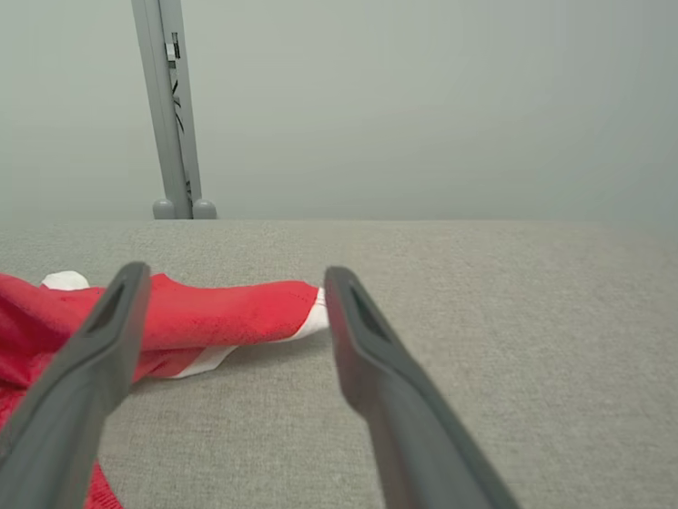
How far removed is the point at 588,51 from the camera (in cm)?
61.9

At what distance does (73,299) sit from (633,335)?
0.345 meters

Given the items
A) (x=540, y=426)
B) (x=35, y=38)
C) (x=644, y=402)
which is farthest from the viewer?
(x=35, y=38)

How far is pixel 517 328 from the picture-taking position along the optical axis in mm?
313

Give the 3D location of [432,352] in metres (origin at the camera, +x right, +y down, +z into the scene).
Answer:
(0.054, 0.059, 0.283)

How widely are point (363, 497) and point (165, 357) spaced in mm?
121

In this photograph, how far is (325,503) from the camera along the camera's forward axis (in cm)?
20.0

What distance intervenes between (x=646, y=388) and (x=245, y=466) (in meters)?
0.227

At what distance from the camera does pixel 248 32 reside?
0.575 meters

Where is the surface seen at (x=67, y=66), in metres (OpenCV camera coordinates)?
(-0.391, -0.276, 0.574)

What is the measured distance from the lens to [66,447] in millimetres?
57

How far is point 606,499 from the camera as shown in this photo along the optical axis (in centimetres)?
22.2

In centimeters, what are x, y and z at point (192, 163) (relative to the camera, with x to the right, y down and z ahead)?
(-23.1, -14.6, 67.2)

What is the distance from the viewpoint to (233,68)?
599 millimetres

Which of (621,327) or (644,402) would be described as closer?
(644,402)

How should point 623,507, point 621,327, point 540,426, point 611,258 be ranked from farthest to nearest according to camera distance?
point 611,258 > point 621,327 > point 540,426 > point 623,507

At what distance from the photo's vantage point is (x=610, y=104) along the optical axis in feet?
2.157

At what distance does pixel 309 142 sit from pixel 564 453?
0.524 m

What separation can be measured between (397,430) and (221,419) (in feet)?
0.582

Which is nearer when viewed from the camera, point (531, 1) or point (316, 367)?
point (316, 367)

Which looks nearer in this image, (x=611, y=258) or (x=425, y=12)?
(x=611, y=258)

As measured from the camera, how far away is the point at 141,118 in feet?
2.051

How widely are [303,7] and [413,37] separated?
146mm
